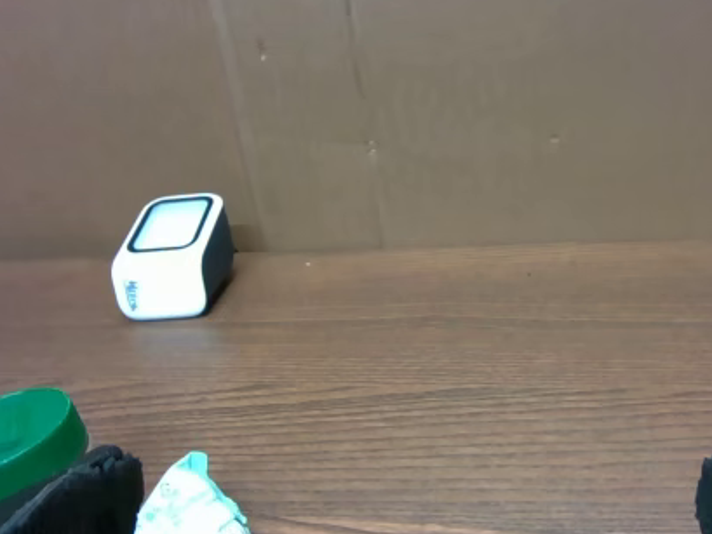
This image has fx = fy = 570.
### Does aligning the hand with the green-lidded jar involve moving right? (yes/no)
No

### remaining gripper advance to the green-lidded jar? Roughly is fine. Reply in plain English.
To be level with the green-lidded jar, the gripper must still advance 14 centimetres.

